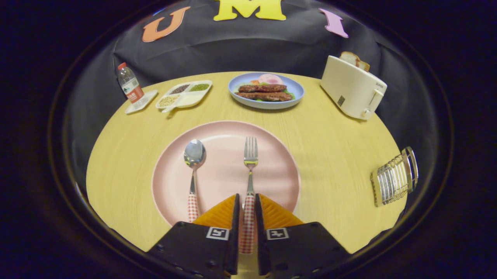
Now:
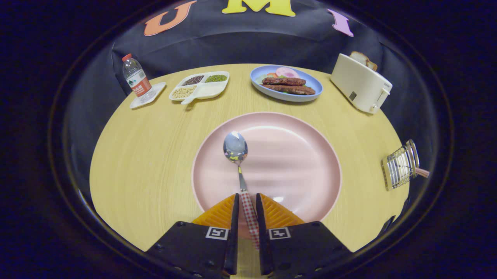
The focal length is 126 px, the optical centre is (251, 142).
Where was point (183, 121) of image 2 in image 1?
[162, 128]
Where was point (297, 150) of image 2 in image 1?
[255, 161]
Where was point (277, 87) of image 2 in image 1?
[250, 94]
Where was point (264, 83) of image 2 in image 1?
[239, 91]
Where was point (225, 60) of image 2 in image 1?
[216, 68]
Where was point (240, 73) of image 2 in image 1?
[224, 81]
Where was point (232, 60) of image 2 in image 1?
[223, 68]
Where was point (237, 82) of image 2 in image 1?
[218, 91]
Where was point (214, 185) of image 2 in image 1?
[171, 187]
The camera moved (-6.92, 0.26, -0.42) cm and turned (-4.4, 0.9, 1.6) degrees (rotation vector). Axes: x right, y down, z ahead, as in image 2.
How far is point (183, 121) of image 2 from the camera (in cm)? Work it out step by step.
Same point in image 1: (162, 128)
Lens distortion: too large to triangulate
Depth by eye ≈ 23.5 cm
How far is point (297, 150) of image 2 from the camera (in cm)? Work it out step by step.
Same point in image 1: (255, 161)
Lens distortion: small
Corrected for the turn = (255, 161) rotated by (4.4, -0.9, -1.6) degrees = (253, 151)
Disparity in x = 253 - 297 = -44 px
Pixels from centre = 253 - 251 = 2 px
Depth = (focal length * move right - pixels from centre * move ahead) / disparity = (126 * (-6.92) - 2 * (-0.42)) / (-44) = (-871.92 - (-0.84)) / (-44) = -871.08 / (-44) = 19.8 cm
